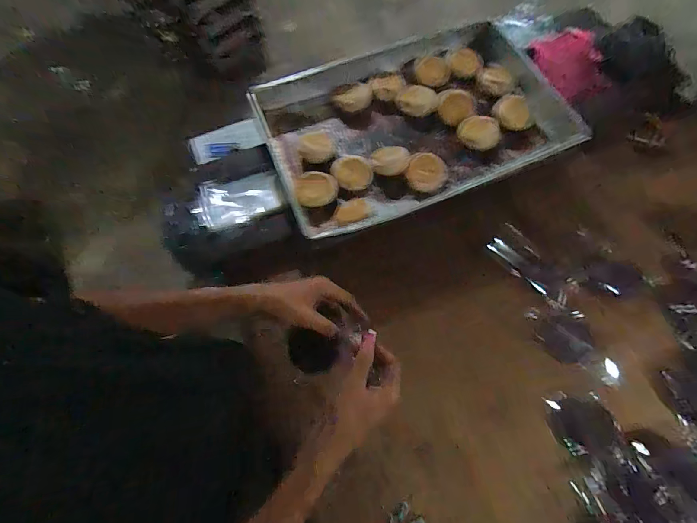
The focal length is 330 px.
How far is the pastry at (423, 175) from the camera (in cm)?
71.0
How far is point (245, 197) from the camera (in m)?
0.71
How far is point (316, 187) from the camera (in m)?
0.70
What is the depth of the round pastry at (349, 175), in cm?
71.6
